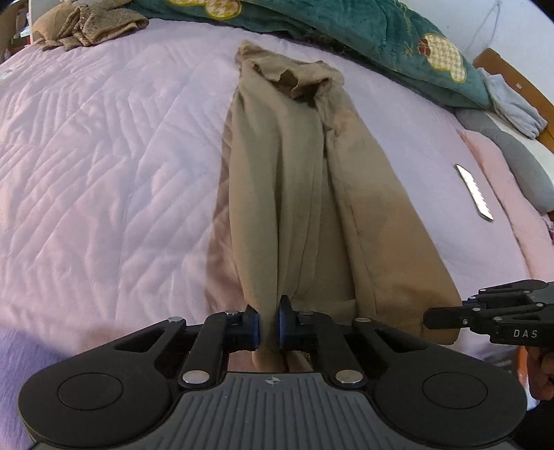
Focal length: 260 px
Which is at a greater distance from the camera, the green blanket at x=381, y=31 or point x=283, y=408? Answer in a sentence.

Measured from the camera, the farther of the green blanket at x=381, y=31 and point x=283, y=408 is the green blanket at x=381, y=31.

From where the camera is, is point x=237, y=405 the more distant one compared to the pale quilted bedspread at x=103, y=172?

no

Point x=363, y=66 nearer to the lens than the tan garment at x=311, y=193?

no

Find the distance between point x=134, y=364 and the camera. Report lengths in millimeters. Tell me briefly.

The distance from the camera to point x=134, y=364 is 60 mm.

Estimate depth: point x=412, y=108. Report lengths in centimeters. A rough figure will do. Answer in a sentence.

From the viewpoint of this photo, point x=412, y=108 is 63 cm away.

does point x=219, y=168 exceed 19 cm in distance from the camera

yes

